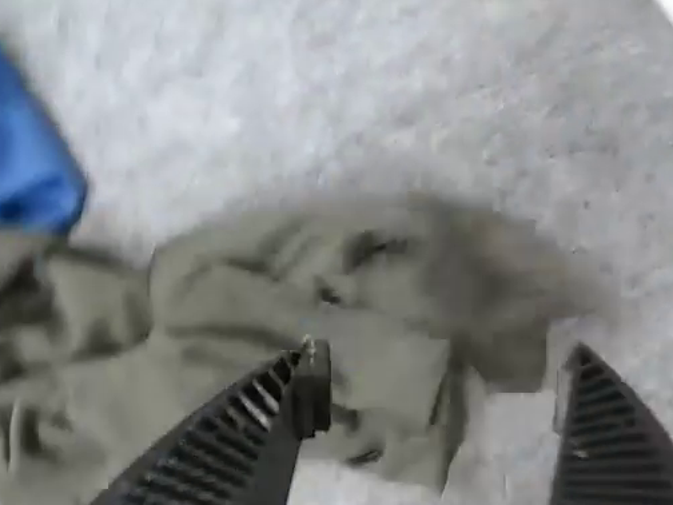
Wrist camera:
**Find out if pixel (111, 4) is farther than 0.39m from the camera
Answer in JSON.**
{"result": false}

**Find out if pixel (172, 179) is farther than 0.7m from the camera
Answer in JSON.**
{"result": false}

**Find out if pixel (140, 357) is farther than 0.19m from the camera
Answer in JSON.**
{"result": true}

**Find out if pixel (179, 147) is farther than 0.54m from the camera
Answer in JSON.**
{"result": false}

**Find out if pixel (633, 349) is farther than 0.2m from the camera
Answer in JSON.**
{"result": true}

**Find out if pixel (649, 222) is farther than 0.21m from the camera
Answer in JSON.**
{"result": true}

